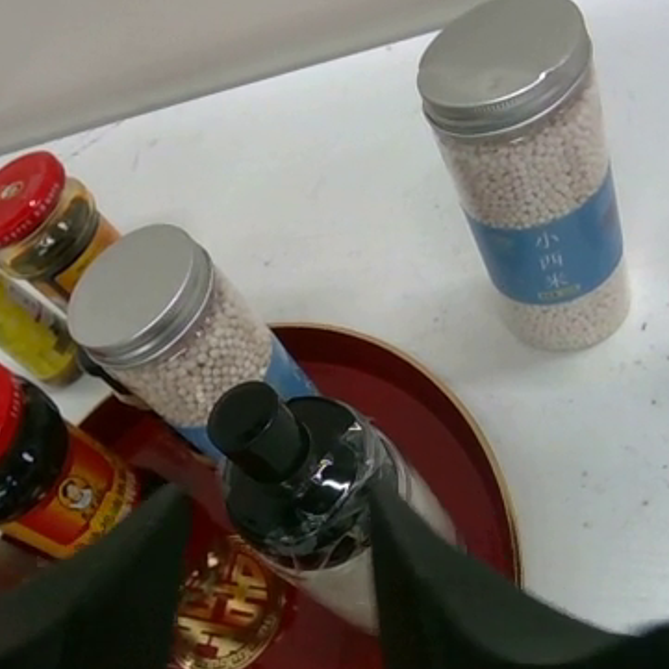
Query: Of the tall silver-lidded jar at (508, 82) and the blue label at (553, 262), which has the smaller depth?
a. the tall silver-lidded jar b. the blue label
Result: a
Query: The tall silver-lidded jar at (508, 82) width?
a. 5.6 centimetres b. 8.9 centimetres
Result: a
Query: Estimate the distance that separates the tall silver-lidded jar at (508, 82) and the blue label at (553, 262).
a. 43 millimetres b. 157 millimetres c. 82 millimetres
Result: c
